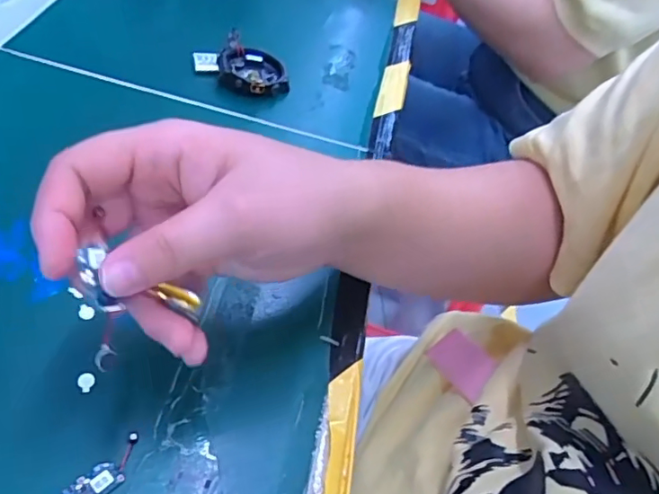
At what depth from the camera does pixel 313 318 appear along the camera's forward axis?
0.945 ft

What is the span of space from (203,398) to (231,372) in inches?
0.79

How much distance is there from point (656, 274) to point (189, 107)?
29.7 centimetres

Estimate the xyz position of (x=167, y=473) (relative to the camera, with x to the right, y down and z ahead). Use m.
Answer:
(-0.068, 0.095, 0.218)

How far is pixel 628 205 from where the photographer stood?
28.7 centimetres

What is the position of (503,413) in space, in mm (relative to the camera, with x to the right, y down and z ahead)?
(98, 97, 333)

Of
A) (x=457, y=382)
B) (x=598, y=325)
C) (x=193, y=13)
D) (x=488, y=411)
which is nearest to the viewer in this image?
(x=598, y=325)

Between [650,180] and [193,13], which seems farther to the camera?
[193,13]

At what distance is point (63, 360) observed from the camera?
0.784 ft

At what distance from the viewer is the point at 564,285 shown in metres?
0.326

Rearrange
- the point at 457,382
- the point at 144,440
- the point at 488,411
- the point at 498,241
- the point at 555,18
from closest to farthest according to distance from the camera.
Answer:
the point at 144,440 → the point at 498,241 → the point at 488,411 → the point at 457,382 → the point at 555,18

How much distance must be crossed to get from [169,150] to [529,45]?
47.1 cm

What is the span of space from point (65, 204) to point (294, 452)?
0.475 ft

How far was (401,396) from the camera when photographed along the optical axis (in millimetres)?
411

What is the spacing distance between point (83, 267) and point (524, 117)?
0.679 m

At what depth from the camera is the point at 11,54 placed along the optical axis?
0.375 m

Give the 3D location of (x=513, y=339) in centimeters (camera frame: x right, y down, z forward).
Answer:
(13.3, 6.9, 42.5)

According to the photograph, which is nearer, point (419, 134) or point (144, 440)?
point (144, 440)

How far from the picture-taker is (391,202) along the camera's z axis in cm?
24.7

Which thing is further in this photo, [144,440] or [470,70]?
[470,70]

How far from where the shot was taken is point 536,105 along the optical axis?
0.731 meters

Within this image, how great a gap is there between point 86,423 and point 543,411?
0.226 m

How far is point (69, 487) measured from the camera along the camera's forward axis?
0.204 meters
